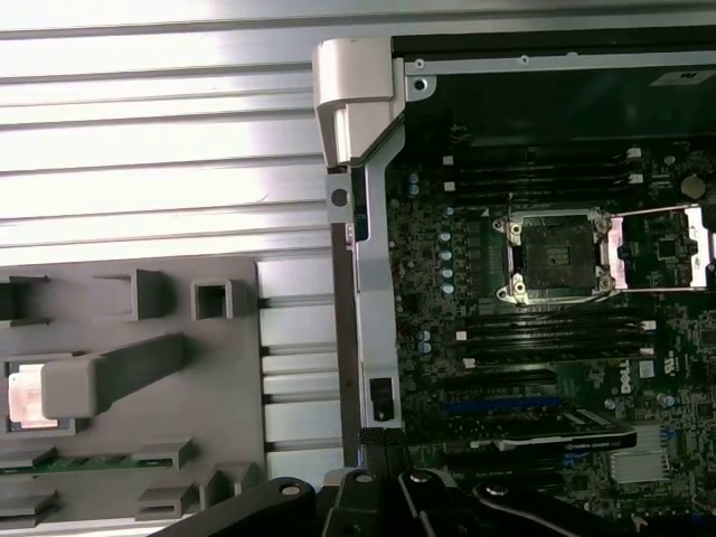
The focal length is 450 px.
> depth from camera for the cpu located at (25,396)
The cpu located at (25,396) is at a depth of 34.3 cm.
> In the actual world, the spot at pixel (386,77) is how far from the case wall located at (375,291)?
The Euclidean distance from the spot at pixel (386,77) to the case wall located at (375,291) measures 9.9 cm.
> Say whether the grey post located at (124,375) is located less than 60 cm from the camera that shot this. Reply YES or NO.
YES
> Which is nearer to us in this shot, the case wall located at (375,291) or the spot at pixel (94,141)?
Checking the case wall located at (375,291) against the spot at pixel (94,141), the one with less depth is the case wall located at (375,291).
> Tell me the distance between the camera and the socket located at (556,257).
As far as I can tell, the socket located at (556,257) is 35.4 cm from the camera.
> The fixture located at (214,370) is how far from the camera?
The distance between the lens and the fixture located at (214,370) is 36.4 cm.
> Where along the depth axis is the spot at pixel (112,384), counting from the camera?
The spot at pixel (112,384) sits 24.5 cm from the camera.
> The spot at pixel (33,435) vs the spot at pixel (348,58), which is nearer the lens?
Of the spot at pixel (33,435) and the spot at pixel (348,58), nearest the camera position is the spot at pixel (348,58).
